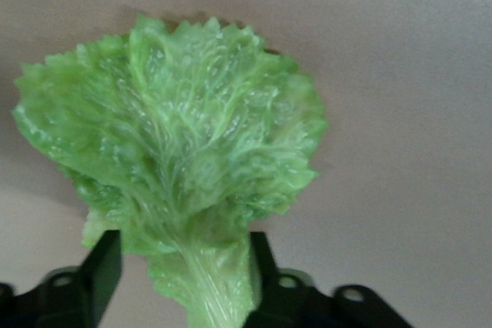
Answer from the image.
| the lettuce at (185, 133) separation from fingertips | 6cm |
